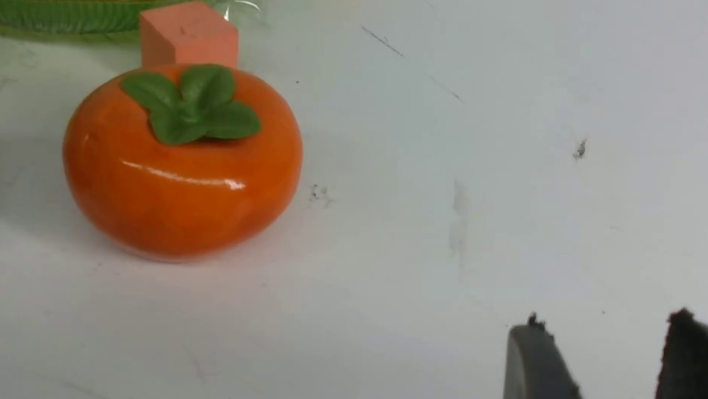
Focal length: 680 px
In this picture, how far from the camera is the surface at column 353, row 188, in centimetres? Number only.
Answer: 32.2
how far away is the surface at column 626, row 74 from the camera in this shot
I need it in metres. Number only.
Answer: 0.443
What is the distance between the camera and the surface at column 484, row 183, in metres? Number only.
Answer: 0.340
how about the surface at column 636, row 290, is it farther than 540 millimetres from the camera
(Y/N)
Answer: N
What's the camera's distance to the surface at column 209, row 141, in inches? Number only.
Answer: 9.6
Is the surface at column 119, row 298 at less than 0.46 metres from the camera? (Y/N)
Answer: Y
